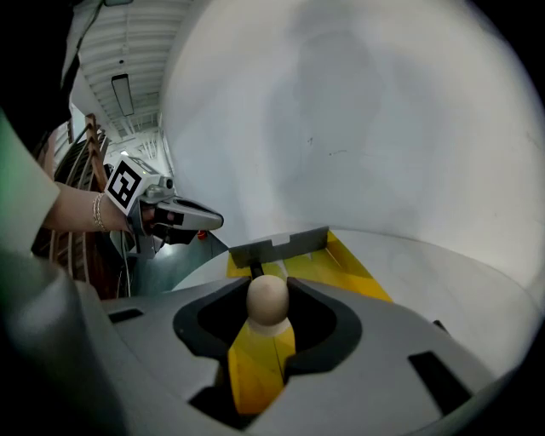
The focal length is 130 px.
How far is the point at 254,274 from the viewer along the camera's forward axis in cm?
21.2

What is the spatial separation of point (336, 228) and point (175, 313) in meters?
0.415

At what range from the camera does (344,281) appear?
18.2 cm

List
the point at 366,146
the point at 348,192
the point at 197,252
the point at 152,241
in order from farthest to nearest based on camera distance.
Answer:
the point at 197,252 > the point at 348,192 > the point at 366,146 > the point at 152,241

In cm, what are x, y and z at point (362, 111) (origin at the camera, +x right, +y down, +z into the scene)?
(20.2, -22.8, 20.0)

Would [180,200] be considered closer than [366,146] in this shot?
Yes

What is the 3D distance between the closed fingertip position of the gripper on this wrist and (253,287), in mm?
21

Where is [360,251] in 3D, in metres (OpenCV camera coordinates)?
(0.193, 0.079, 0.235)

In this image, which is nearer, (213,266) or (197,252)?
(213,266)

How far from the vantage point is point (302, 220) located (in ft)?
1.511

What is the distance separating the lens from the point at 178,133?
1.139m

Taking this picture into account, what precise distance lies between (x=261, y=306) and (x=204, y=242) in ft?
5.899

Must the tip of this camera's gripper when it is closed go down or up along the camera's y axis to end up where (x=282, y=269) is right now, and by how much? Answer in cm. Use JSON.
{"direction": "down", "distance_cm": 4.9}

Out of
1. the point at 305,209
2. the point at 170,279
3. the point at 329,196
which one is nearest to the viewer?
the point at 329,196

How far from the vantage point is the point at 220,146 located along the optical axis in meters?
0.635

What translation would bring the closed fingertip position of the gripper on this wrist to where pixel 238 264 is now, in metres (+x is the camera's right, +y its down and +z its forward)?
(-0.054, 0.041, 0.124)

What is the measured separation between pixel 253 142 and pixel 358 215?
0.447m

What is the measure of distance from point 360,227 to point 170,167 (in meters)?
3.368

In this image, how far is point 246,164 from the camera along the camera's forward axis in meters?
0.552

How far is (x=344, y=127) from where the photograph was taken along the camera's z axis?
245mm

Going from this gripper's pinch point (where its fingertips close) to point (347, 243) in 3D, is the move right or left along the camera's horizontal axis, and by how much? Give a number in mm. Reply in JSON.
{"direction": "right", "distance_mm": 183}

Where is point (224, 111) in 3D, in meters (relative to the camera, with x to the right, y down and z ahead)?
(-0.218, -0.493, 0.495)

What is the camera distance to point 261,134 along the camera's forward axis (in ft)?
1.393

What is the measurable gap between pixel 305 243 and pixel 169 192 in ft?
0.890

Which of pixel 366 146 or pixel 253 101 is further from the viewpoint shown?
pixel 253 101

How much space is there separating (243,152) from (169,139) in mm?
2202

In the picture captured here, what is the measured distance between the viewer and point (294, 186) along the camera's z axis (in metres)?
0.425
